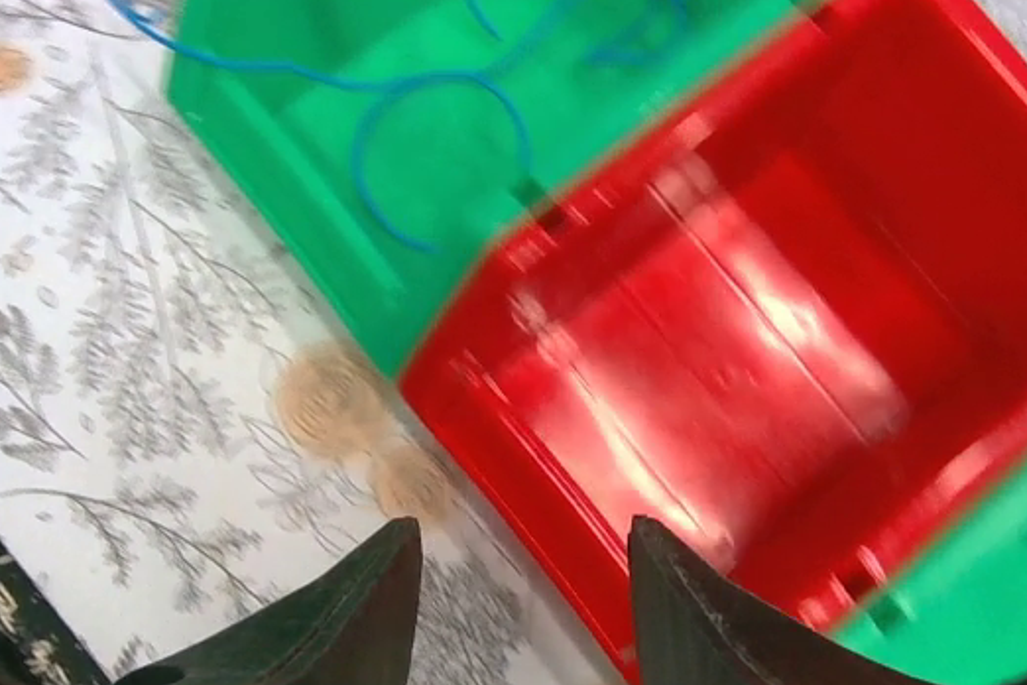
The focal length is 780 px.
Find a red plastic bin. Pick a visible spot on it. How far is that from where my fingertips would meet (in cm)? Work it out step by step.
Where the fingertips would meet: pixel (522, 535), depth ≈ 14.9 cm
Red plastic bin: pixel (789, 329), depth ≈ 26.6 cm
Ahead = object depth - fingertip depth = 26.6 - 14.9 = 11.7 cm
Right of the fingertips ≈ 9.1 cm
Down from the fingertips ≈ -5.6 cm
Straight-line distance = sqrt(ahead^2 + right^2 + down^2) = sqrt(11.7^2 + 9.1^2 + (-5.6)^2) = 15.8 cm
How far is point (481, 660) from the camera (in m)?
0.25
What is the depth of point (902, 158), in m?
0.24
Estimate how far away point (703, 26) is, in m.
0.28
